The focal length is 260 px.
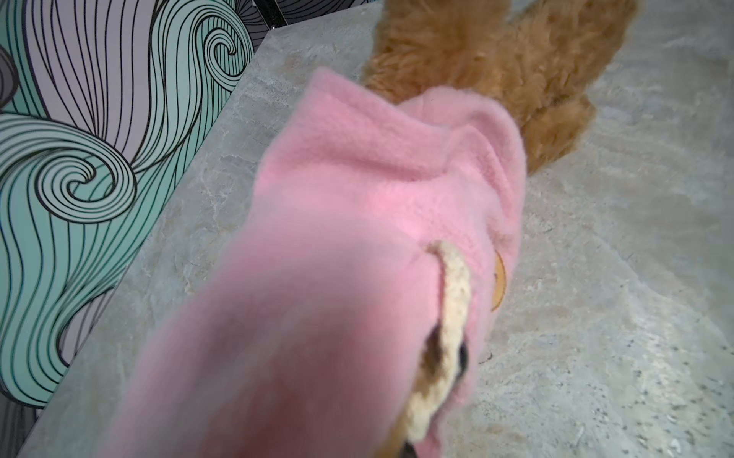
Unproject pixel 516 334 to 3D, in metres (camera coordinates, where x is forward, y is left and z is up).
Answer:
(0.181, -0.109, -0.065)

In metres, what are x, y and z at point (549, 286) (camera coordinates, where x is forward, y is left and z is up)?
(0.186, -0.136, -0.034)

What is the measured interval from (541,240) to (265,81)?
48.6 centimetres

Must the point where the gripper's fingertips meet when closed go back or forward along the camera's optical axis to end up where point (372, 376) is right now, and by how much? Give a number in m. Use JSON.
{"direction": "back", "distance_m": 0.031}

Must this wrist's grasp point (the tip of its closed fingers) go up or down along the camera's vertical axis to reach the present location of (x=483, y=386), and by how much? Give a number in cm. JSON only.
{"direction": "down", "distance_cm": 4.6}

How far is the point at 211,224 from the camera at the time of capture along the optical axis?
0.35 meters

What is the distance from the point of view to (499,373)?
17.6 centimetres

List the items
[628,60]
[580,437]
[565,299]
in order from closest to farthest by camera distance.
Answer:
[580,437] < [565,299] < [628,60]

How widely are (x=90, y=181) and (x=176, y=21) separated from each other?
289 millimetres

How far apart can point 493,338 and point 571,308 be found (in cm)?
5.5

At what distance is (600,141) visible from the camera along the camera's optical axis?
8.45 inches

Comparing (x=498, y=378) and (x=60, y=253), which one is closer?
(x=498, y=378)

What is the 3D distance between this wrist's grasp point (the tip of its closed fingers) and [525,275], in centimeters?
16.1

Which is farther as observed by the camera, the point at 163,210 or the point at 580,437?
the point at 163,210

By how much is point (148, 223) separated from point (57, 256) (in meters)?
0.11

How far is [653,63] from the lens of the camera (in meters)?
0.23

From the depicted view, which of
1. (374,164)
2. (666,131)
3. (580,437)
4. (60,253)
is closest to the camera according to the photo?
(374,164)

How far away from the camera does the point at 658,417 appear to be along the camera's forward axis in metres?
0.14

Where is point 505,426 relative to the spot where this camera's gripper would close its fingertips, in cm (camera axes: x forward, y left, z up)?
(7.0, -9.3, -6.3)

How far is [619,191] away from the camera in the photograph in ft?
0.64

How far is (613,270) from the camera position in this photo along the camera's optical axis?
17.6 cm

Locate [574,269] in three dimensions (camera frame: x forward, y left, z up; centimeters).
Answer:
(18.5, -15.3, -2.3)

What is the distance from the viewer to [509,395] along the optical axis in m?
0.17

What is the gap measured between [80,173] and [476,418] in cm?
54.8

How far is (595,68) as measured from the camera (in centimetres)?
17.9

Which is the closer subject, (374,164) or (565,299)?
(374,164)

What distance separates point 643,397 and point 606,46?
209mm
